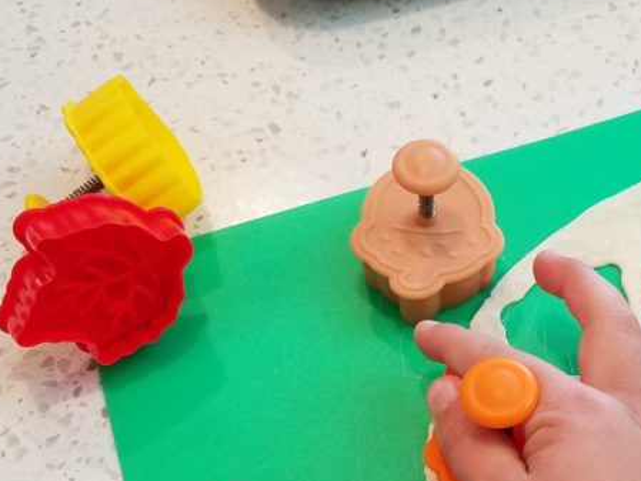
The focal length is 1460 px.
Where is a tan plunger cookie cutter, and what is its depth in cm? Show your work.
Position in the image: (427, 231)
Edges: (426, 140), (428, 317)
Size in pixels = sqrt((428 - 426)**2 + (317 - 140)**2) = 177 px
Real size ~ 5.9 cm
Depth = focal length * real size / size in pixels = 1460 * 5.9 / 177 = 48.7 cm
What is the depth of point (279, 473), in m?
0.464
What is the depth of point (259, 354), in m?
0.489
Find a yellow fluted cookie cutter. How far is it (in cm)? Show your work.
Position in the image: (129, 150)
Edges: (72, 102), (194, 207)
Size in pixels = sqrt((194 - 72)**2 + (207 - 102)**2) = 161 px
Real size ~ 5.4 cm
Depth = focal length * real size / size in pixels = 1460 * 5.4 / 161 = 49.0 cm
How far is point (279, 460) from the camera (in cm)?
46.6
